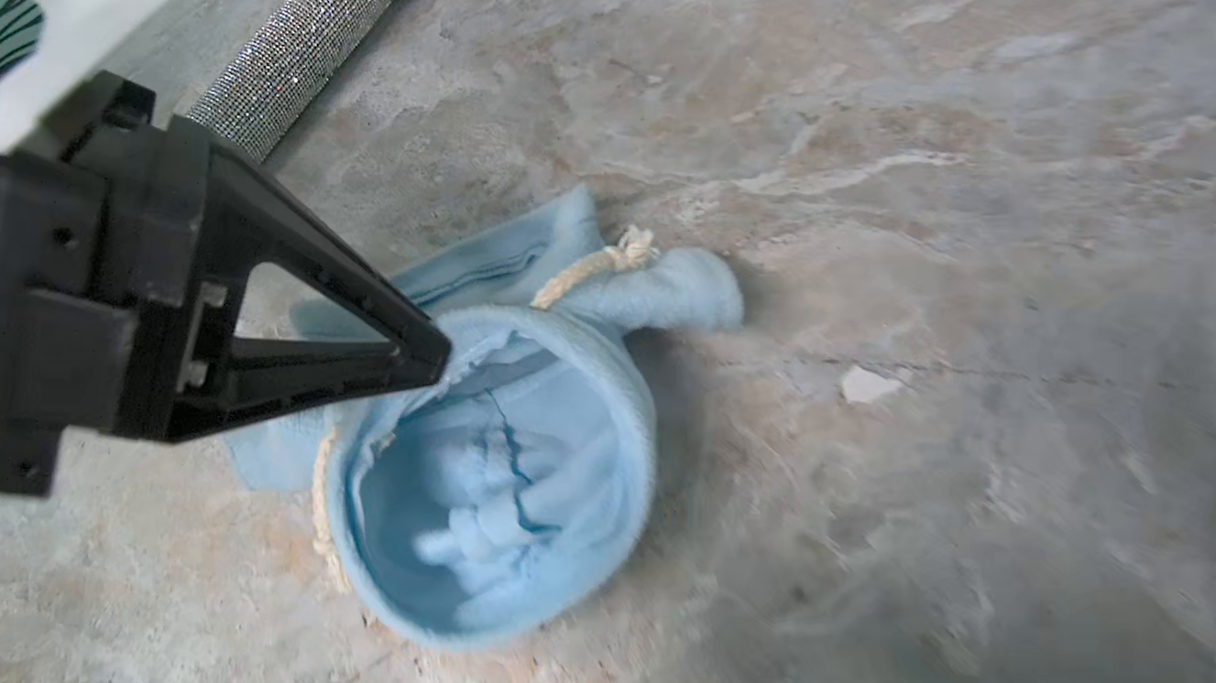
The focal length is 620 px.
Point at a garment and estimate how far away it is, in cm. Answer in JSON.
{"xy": [487, 481], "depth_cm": 21.1}
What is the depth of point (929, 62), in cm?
28.7
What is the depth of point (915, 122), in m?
0.28
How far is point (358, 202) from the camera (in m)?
0.33
